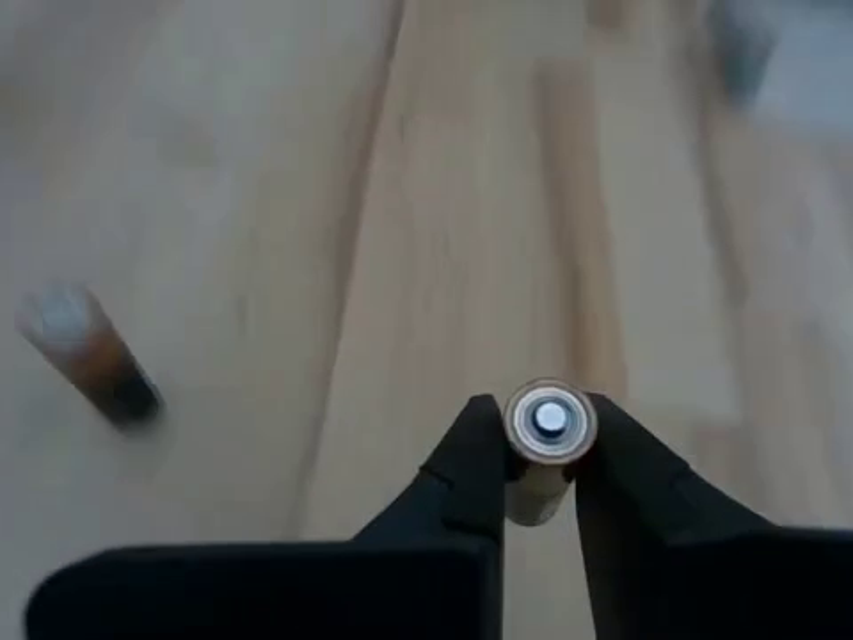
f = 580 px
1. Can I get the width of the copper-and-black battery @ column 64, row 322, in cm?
Maybe 1.5 cm.
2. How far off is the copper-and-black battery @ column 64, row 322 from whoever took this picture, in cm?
Looks like 11.1 cm.
